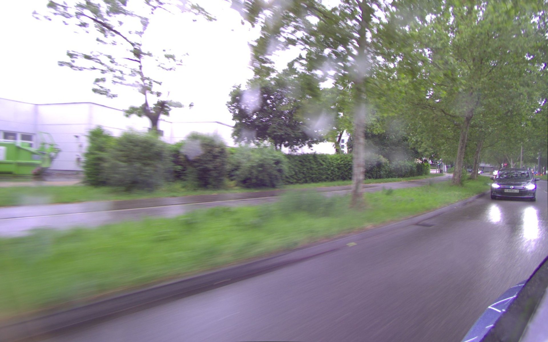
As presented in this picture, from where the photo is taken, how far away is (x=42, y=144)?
67.2 feet

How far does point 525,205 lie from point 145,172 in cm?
1576

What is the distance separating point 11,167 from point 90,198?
15492 millimetres

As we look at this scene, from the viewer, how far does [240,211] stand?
7.99 m

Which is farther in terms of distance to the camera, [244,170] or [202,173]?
[244,170]

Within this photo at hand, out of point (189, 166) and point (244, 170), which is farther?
point (244, 170)

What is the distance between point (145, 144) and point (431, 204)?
11.5m

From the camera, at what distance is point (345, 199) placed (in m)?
10.2

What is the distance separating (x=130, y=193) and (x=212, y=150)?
4063 mm

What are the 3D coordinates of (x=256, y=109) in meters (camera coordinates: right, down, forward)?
(-1.06, -4.27, 21.53)

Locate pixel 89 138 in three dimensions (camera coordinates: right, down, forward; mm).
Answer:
(-8639, -1370, 13561)

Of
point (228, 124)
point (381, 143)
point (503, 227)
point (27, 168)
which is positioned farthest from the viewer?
point (381, 143)

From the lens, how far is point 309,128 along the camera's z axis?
21917 mm

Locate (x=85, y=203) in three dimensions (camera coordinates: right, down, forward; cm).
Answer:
(-618, 114, 946)

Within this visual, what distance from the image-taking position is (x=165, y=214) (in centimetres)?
719

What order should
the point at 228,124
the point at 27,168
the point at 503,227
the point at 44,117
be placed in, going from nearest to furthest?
the point at 503,227 → the point at 27,168 → the point at 44,117 → the point at 228,124

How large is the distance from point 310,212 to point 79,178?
11311mm

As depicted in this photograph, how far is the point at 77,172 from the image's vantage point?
43.0 feet

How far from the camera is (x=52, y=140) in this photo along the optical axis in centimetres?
2191

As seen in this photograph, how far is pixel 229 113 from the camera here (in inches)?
936

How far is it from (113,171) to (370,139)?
3282cm

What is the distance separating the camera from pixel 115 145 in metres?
12.2
